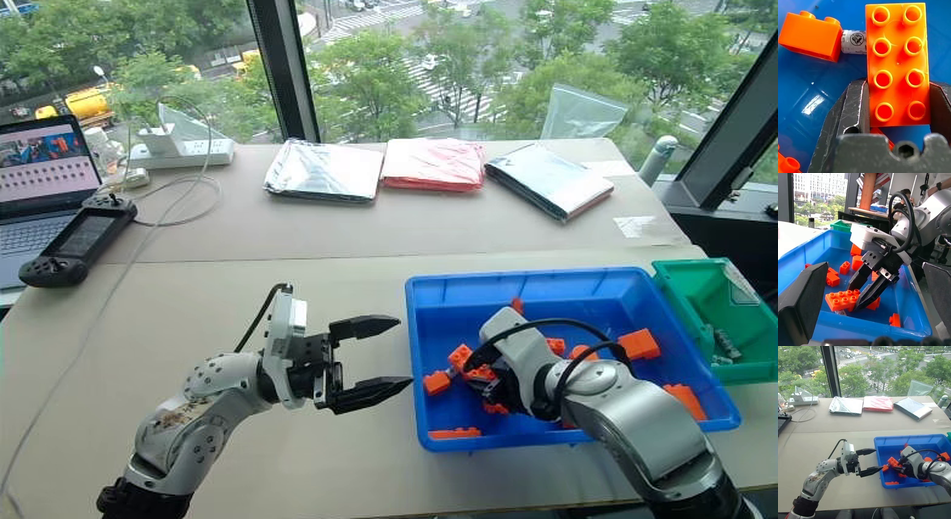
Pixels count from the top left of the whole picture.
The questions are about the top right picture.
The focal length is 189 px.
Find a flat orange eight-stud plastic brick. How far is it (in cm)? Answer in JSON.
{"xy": [898, 64], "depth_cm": 9.2}
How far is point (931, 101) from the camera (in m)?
0.088
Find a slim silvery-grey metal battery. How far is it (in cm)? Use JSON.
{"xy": [853, 41], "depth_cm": 11.6}
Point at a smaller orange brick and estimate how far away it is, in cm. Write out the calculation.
Location: (812, 35)
Edges: (782, 27), (840, 42)
Apparent span = sqrt((840 - 782)^2 + (42 - 27)^2) = 60 px
Actual span ≈ 3.5 cm
Distance from the camera = focal length * actual span / apparent span = 189 * 3.5 / 60 = 11.0 cm
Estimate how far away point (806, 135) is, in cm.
11.7
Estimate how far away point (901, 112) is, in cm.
9.1
